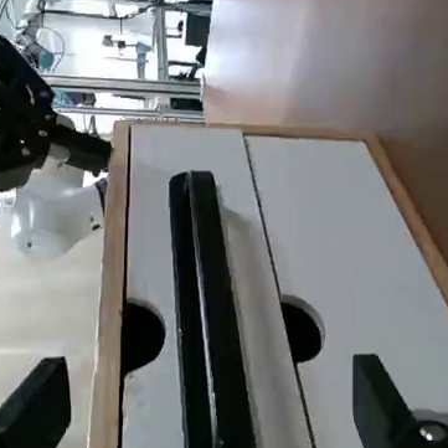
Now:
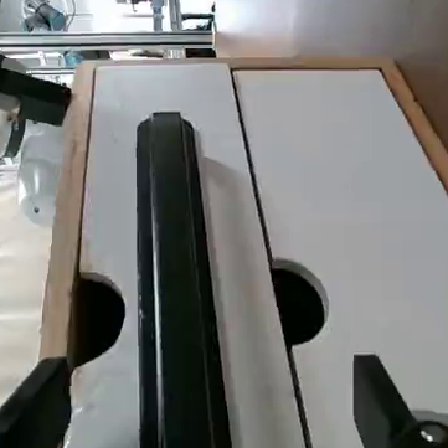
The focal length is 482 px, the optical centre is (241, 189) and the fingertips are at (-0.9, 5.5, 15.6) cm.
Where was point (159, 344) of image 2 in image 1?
[207, 353]
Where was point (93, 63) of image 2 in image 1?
[127, 121]
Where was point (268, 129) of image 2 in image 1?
[276, 187]
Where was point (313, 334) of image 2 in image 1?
[313, 355]
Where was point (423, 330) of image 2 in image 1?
[399, 355]
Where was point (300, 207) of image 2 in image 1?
[302, 253]
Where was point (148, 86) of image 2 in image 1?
[176, 145]
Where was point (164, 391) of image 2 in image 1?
[214, 388]
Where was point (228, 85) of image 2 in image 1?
[242, 147]
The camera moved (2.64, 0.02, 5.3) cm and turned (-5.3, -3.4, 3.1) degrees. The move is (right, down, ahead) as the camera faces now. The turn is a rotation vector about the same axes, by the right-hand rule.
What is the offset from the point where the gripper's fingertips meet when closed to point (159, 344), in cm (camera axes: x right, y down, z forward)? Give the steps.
Same point in image 1: (207, 353)
Lens distortion: small
Without the rotation = (207, 353) rotated by (5.3, 3.4, -3.1) degrees = (244, 305)
Shift in x = 244 - 159 = 85 px
Pixels from centre = 244 - 241 = 3 px
Depth = (focal length * move right - pixels from centre * move ahead) / shift = (482 * 2.64 - 3 * 5.3) / 85 = (1272.48 - 15.9) / 85 = 1256.58 / 85 = 14.8 cm
Right of the camera = (x - centre x) * depth / focal length = (159 - 241) * 14.8 / 482 = -2.5 cm
Down from the camera = (y - centre y) * depth / focal length = (344 - 189) * 14.8 / 482 = 4.8 cm
Offset = (right, down, depth) - fingertips = (-2.5, 4.8, 14.8) - (-0.9, 5.5, 15.6) = (-1.6, -0.7, -0.8) cm
Between the fingers? yes
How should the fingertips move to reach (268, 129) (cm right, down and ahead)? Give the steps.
Same point in image 1: (276, 187)
Lens distortion: small
Without the rotation = (276, 187) rotated by (5.3, 3.4, -3.1) degrees = (304, 139)
Shift in x = 304 - 268 = 36 px
Pixels from centre = 304 - 241 = 63 px
Depth = (focal length * move right - pixels from centre * move ahead) / shift = (482 * 2.64 - 63 * 5.3) / 36 = (1272.48 - 333.9) / 36 = 938.58 / 36 = 26.1 cm
Right of the camera = (x - centre x) * depth / focal length = (268 - 241) * 26.1 / 482 = 1.5 cm
Down from the camera = (y - centre y) * depth / focal length = (129 - 189) * 26.1 / 482 = -3.2 cm
Offset = (right, down, depth) - fingertips = (1.5, -3.2, 26.1) - (-0.9, 5.5, 15.6) = (2.4, -8.7, 10.5) cm
Between the fingers? no
